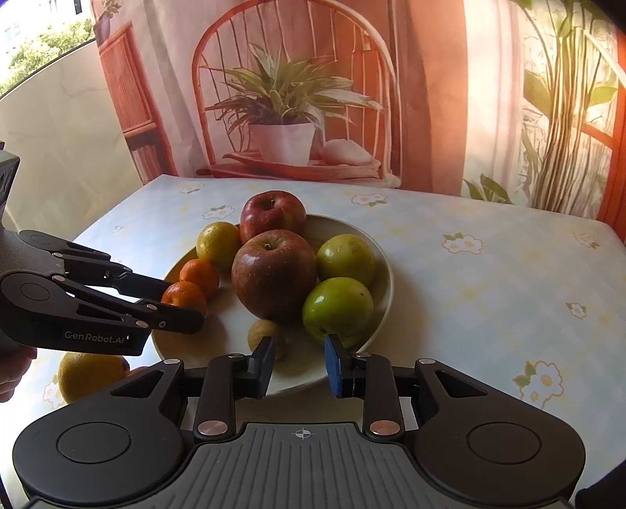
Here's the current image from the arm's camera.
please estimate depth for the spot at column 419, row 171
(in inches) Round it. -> 18 inches.
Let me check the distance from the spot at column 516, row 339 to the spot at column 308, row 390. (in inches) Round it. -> 6 inches.
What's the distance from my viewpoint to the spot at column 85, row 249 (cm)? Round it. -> 19 centimeters.
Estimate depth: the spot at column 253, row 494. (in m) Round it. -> 0.04 meters.
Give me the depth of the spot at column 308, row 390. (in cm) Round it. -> 18 centimeters.
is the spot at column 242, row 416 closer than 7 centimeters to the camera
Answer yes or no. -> No.
